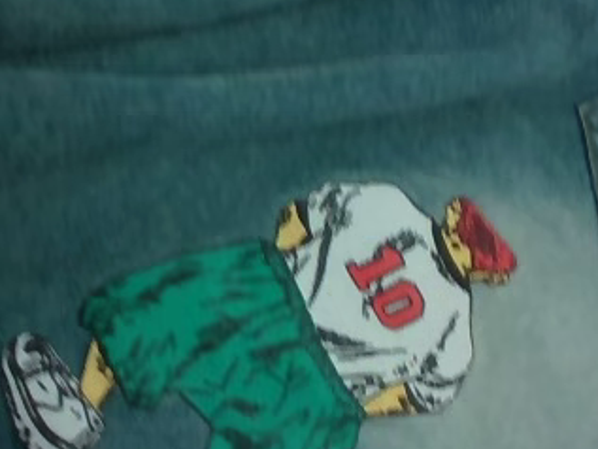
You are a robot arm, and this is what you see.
### Is pixel <291, 276> more remote from the camera than pixel <397, 123>?
no

### What is the Euclidean distance between pixel <585, 110> and pixel <291, 276>?
roughly 6.1 inches

### Of pixel <585, 110> and pixel <119, 40>, which lies nearer to the camera?
pixel <119, 40>

